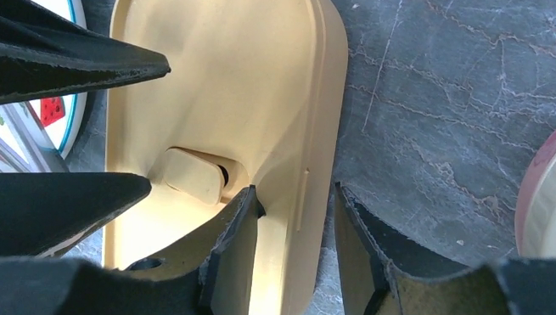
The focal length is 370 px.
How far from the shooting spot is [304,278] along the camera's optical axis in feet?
0.550

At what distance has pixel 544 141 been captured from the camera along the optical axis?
0.142 m

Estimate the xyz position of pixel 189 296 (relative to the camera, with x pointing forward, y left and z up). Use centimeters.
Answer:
(5.7, 1.3, -2.1)

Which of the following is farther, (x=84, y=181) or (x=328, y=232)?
(x=328, y=232)

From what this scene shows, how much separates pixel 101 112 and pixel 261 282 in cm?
17.1

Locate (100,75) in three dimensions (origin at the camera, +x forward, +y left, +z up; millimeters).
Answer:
(119, 56, 26)

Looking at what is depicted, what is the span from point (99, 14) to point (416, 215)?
0.754 feet

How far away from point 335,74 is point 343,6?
0.044 m

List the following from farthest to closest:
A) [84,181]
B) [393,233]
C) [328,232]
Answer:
[328,232] > [84,181] > [393,233]

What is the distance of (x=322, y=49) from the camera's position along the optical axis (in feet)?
0.434

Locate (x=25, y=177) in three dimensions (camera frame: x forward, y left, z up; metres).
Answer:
(0.156, 0.103, -0.008)

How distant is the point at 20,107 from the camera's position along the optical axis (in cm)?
23.5

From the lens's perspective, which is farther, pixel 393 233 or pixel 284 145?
pixel 284 145

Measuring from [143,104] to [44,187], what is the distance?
52mm

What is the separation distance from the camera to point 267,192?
14.8cm

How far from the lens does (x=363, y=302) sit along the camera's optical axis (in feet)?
0.261

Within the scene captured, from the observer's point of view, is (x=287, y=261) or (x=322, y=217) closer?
(x=287, y=261)

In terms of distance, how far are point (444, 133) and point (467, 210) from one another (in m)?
0.036

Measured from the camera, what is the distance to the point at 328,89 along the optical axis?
0.475 ft

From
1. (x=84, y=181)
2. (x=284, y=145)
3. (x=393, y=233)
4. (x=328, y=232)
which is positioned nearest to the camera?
(x=393, y=233)

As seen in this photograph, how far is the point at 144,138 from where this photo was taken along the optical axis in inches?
6.93

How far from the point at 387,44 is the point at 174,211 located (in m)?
0.125

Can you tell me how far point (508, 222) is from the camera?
0.152 metres
